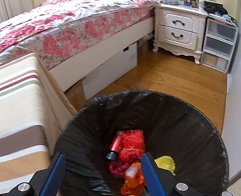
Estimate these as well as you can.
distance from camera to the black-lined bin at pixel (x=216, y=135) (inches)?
9.1
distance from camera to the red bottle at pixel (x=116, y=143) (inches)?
12.4
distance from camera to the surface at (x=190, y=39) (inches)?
56.7
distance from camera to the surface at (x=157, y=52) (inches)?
69.1
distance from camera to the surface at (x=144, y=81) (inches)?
52.6
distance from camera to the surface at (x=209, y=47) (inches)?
56.0
